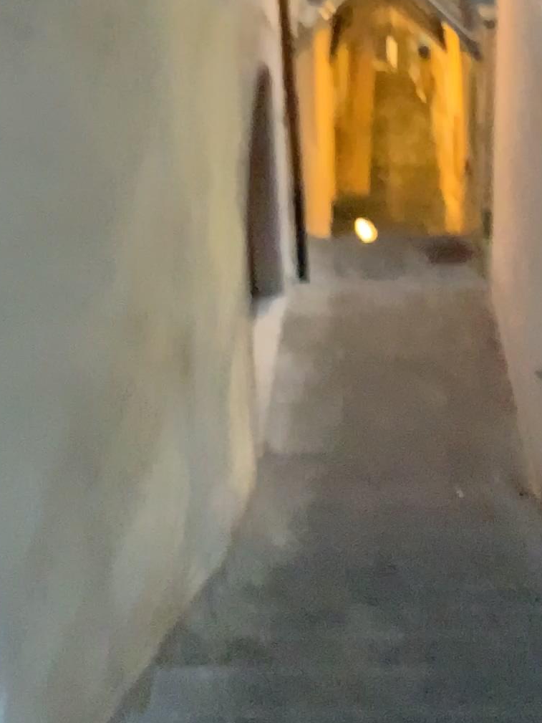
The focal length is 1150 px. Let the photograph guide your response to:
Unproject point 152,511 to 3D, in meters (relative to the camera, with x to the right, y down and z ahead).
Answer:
(-0.38, 0.49, 3.88)

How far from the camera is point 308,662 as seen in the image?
3866mm

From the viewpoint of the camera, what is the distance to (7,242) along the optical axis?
235 centimetres

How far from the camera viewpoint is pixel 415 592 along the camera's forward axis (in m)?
4.59

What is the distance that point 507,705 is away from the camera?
341 centimetres

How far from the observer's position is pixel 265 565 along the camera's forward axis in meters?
5.03

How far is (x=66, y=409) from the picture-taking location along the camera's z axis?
110 inches

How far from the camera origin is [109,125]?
3.13 metres

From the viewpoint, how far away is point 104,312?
3.14 meters

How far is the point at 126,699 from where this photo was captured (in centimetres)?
355
